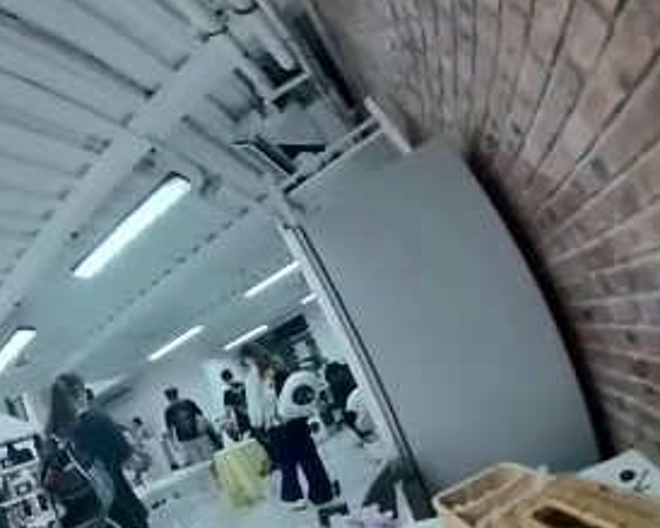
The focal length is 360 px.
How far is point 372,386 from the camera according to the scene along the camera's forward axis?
1014 mm

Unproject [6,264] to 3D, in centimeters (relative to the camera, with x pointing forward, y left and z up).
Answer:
(217.3, 251.1, 13.5)

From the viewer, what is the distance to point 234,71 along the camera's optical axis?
88.34 inches

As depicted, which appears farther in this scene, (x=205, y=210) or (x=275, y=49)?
(x=205, y=210)

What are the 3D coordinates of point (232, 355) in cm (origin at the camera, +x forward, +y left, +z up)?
(465.3, 125.8, -120.5)

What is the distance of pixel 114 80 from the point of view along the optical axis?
1.748m

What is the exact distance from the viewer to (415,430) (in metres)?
0.971

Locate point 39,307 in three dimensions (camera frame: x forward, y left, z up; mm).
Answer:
(2896, 2880, -322)

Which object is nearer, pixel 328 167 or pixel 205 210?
pixel 328 167

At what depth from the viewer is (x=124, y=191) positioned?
8.154ft

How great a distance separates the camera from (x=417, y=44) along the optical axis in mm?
989

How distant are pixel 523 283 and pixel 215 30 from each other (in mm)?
1500

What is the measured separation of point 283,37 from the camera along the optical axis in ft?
5.602

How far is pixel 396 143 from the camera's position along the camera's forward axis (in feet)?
5.475

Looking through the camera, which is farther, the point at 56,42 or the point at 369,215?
the point at 56,42

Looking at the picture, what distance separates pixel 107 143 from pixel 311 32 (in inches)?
54.98

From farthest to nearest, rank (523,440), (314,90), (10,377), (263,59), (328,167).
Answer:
(10,377) → (314,90) → (263,59) → (328,167) → (523,440)

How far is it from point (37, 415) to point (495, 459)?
186.48 inches

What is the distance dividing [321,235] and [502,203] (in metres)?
0.551

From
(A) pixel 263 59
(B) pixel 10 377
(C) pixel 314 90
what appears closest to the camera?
(A) pixel 263 59

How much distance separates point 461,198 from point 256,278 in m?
3.655

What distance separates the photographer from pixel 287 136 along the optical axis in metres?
2.522

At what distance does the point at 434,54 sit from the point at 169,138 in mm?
1987
